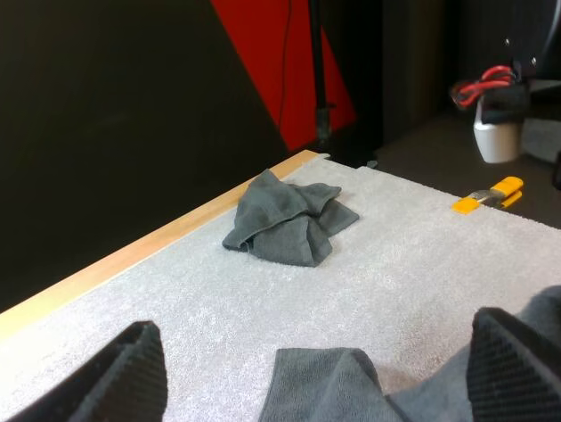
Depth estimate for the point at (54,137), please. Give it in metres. approx. 1.15 m
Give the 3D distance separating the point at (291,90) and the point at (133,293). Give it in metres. approx. 1.07 m
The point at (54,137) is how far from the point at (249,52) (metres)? approx. 0.57 m
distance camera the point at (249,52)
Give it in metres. approx. 1.46 m
